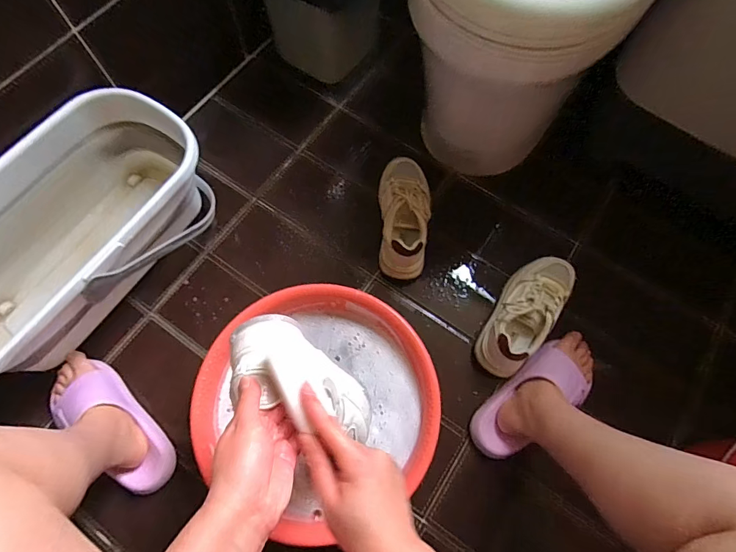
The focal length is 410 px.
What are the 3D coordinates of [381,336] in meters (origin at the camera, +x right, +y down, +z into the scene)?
(0.022, 0.100, 0.685)

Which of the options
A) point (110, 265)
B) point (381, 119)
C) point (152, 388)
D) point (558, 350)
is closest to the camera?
point (110, 265)

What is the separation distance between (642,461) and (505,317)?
30.2 centimetres

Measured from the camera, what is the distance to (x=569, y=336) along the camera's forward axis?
76.9 cm

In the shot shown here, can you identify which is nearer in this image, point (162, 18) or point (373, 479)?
point (373, 479)

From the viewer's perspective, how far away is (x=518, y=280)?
2.540 ft

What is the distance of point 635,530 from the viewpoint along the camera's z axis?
412 millimetres

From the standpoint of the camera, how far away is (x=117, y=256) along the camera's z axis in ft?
2.047

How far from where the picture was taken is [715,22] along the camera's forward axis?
0.676 meters

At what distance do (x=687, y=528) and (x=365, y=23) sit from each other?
1005 mm

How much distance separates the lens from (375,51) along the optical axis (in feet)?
3.178

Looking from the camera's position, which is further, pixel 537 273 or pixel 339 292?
pixel 537 273

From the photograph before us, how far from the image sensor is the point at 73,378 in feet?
2.250

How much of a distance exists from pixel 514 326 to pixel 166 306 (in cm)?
65.2

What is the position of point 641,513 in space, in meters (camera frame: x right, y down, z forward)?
(0.277, 0.240, 0.415)

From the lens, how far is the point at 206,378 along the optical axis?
24.26 inches

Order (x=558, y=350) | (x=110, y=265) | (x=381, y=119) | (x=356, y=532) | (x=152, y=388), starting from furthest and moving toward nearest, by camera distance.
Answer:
(x=381, y=119) → (x=152, y=388) → (x=558, y=350) → (x=110, y=265) → (x=356, y=532)

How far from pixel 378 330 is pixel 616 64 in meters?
0.687

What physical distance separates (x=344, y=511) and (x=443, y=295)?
535mm

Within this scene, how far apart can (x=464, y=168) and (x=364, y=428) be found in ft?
1.904

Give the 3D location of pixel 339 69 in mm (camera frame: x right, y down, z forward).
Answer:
(-68, -480, 956)

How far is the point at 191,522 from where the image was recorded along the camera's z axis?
0.962ft

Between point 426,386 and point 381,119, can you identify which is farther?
point 381,119
